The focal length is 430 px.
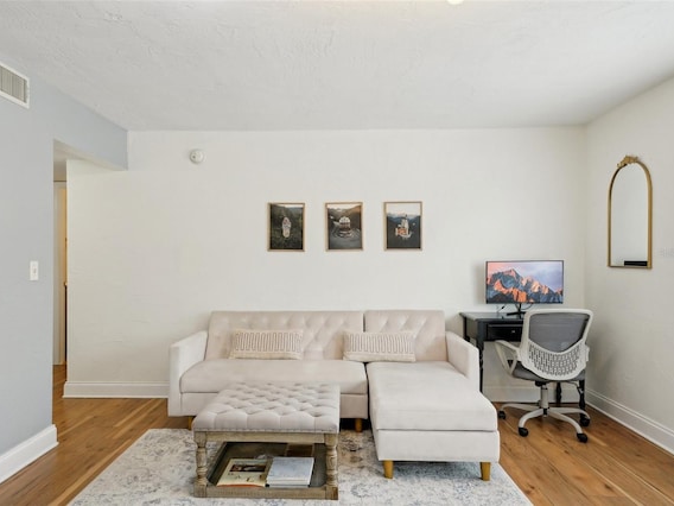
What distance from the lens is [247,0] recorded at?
202cm

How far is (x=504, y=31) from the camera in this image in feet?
7.69

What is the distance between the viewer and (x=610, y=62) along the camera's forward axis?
275 centimetres

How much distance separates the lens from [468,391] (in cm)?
276

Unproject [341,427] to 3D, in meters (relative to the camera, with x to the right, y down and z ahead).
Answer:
(0.03, 1.34, 3.33)

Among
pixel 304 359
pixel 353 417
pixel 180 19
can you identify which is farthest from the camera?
pixel 304 359

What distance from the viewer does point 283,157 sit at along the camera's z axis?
13.4 feet

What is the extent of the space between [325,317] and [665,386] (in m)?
2.53

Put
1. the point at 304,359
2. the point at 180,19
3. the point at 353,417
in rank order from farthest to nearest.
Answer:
the point at 304,359, the point at 353,417, the point at 180,19

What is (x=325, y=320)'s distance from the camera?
12.8 ft

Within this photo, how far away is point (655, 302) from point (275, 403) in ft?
9.00

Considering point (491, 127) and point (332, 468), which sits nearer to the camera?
point (332, 468)

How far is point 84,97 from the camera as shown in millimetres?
3210

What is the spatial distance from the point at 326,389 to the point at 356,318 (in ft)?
3.74

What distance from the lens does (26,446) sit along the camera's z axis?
2.64m

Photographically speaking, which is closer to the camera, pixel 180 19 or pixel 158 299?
pixel 180 19

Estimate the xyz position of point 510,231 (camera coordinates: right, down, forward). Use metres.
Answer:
(1.62, -0.20, 4.09)

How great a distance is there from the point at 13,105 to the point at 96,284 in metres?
1.90

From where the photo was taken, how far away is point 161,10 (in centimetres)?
209

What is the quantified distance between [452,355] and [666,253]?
1645 mm

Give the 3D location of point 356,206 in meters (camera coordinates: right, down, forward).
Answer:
(0.18, -0.44, 4.08)

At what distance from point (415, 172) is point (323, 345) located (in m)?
1.81
